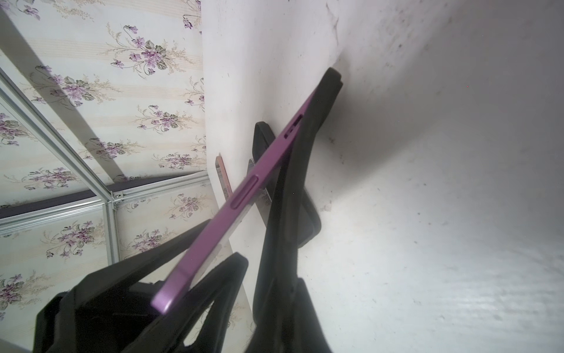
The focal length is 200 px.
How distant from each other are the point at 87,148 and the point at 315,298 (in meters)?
0.828

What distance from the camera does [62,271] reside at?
2.205ft

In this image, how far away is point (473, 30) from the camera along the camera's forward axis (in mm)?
80

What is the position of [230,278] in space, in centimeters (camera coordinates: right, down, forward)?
(-3.2, 5.8, 12.0)

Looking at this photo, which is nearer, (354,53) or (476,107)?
(476,107)

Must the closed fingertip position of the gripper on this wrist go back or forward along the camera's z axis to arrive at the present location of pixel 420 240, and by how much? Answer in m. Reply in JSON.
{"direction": "forward", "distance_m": 0.024}

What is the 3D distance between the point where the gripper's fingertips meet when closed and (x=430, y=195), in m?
0.090

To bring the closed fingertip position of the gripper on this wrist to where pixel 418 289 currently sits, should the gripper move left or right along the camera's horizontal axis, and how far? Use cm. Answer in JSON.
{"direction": "right", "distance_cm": 8.6}

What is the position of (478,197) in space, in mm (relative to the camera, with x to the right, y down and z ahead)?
(89, 9, 91)

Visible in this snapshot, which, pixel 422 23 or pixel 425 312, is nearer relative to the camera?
pixel 422 23

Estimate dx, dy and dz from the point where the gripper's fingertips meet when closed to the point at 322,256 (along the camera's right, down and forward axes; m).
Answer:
(0.042, 0.032, 0.121)

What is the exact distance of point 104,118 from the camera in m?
0.592

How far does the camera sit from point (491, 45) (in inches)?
3.02

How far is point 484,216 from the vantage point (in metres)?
0.090

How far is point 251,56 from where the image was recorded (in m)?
0.255

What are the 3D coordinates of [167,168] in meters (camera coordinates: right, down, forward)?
(-0.516, -0.027, 0.877)

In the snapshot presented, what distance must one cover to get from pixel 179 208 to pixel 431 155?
3.151 ft

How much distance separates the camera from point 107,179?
79.9 centimetres

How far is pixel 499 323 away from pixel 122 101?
781mm

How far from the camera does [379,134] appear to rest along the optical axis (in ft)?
0.413

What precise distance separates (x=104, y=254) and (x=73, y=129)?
0.424 m

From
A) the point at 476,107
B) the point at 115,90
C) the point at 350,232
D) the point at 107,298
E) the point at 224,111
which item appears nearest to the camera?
the point at 476,107

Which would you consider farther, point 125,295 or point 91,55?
point 91,55

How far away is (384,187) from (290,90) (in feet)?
0.409

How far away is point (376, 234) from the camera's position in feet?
0.480

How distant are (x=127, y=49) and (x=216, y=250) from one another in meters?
0.591

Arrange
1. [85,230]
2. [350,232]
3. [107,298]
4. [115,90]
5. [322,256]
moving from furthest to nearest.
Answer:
[85,230]
[115,90]
[322,256]
[350,232]
[107,298]
